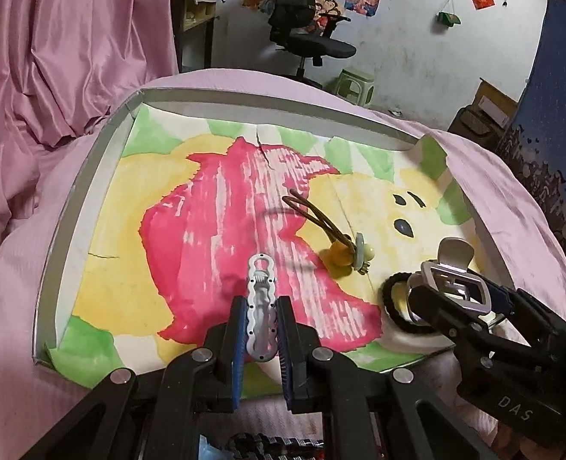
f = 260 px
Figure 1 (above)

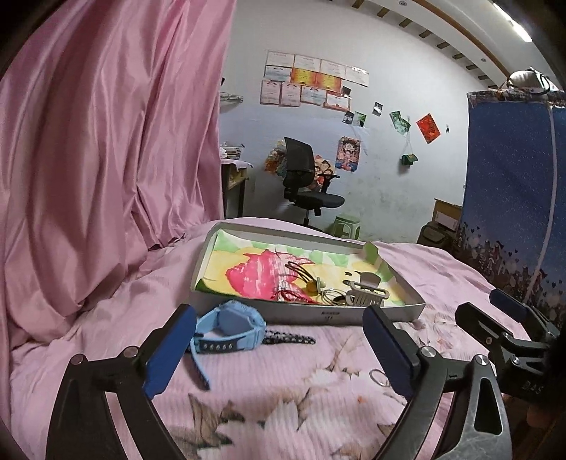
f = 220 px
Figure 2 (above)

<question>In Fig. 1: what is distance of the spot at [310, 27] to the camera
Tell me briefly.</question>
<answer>The spot at [310, 27] sits about 150.3 centimeters away.</answer>
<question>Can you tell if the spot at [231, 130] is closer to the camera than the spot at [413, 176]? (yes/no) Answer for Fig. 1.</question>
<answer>yes</answer>
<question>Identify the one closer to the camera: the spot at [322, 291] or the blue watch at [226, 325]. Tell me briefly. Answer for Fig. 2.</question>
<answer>The blue watch at [226, 325] is closest.</answer>
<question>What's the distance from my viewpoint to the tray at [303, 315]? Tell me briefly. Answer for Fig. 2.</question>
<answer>I'd say 24.2 centimeters.</answer>
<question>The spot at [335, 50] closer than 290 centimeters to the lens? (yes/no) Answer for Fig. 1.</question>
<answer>yes</answer>
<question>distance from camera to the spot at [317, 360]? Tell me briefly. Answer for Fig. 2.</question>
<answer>18.8 centimeters.</answer>
